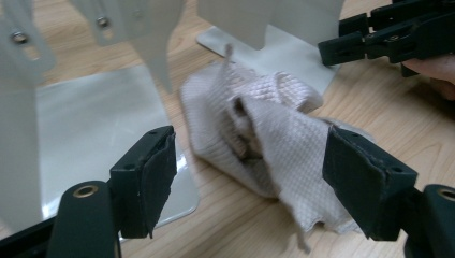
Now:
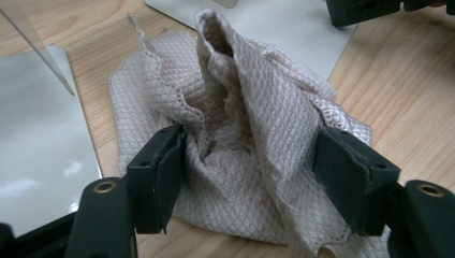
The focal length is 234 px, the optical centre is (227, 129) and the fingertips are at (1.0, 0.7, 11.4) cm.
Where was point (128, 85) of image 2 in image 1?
[192, 92]
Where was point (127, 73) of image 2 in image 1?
[191, 84]
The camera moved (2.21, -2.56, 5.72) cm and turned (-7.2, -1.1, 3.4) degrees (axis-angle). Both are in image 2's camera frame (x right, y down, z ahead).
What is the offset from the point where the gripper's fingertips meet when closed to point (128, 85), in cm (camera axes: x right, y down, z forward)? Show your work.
Match in image 1: (192, 92)
Lens distortion: small
Corrected for the turn = (192, 92) rotated by (7.2, 1.1, -3.4) degrees = (193, 63)
Disparity in x = 193 - 128 = 65 px
Pixels from centre = 193 - 227 = -34 px
Depth = (focal length * move right - pixels from centre * move ahead) / disparity = (234 * 2.21 - (-34) * 5.72) / 65 = (517.14 - (-194.48)) / 65 = 711.62 / 65 = 10.9 cm
Right of the camera = (x - centre x) * depth / focal length = (128 - 227) * 10.9 / 234 = -4.6 cm
Down from the camera = (y - centre y) * depth / focal length = (85 - 129) * 10.9 / 234 = -2.0 cm
Offset = (right, down, depth) - fingertips = (-4.6, -2.0, 10.9) - (1.0, 0.7, 11.4) = (-5.6, -2.7, -0.5) cm
Would the fingertips close on that exact spot? no
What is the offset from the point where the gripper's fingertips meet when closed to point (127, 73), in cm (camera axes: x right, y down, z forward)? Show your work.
Match in image 1: (191, 84)
Lens distortion: small
Corrected for the turn = (191, 84) rotated by (7.2, 1.1, -3.4) degrees = (191, 55)
Disparity in x = 191 - 127 = 64 px
Pixels from centre = 191 - 227 = -36 px
Depth = (focal length * move right - pixels from centre * move ahead) / disparity = (234 * 2.21 - (-36) * 5.72) / 64 = (517.14 - (-205.92)) / 64 = 723.06 / 64 = 11.3 cm
Right of the camera = (x - centre x) * depth / focal length = (127 - 227) * 11.3 / 234 = -4.8 cm
Down from the camera = (y - centre y) * depth / focal length = (73 - 129) * 11.3 / 234 = -2.7 cm
Offset = (right, down, depth) - fingertips = (-4.8, -2.7, 11.3) - (1.0, 0.7, 11.4) = (-5.8, -3.4, -0.1) cm
Would the fingertips close on that exact spot? no
